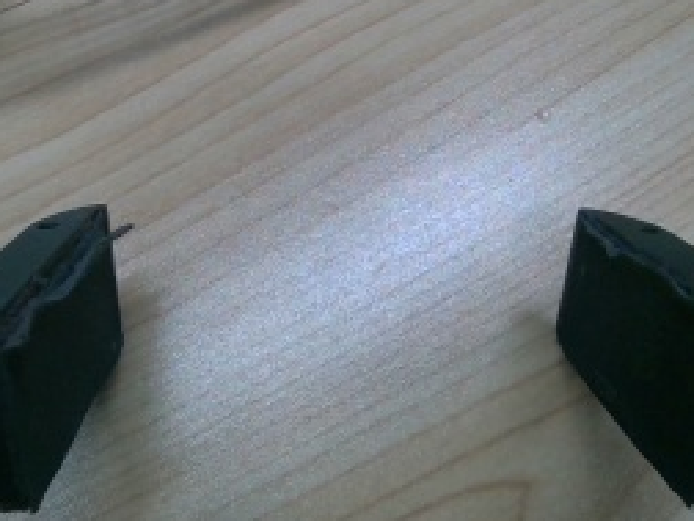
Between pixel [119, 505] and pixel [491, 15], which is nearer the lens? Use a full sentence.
Between pixel [119, 505] and pixel [491, 15], the nearer to the camera turns out to be pixel [119, 505].
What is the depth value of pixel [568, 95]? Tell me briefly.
The camera is separated from pixel [568, 95] by 13.2cm.
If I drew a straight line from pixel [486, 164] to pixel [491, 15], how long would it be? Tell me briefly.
The distance of pixel [486, 164] from pixel [491, 15] is about 4.1cm.
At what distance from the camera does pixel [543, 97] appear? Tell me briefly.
From the viewpoint of this photo, pixel [543, 97] is 13.1cm away.
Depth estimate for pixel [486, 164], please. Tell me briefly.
By my estimate, pixel [486, 164] is 12.3cm from the camera.
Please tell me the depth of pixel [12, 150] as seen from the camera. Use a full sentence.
Relative to the camera, pixel [12, 150] sits at a depth of 11.5cm.
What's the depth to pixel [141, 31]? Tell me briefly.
From the viewpoint of this photo, pixel [141, 31] is 12.9cm away.
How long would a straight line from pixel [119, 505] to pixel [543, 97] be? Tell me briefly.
From pixel [119, 505] to pixel [543, 97] it is 11.4cm.
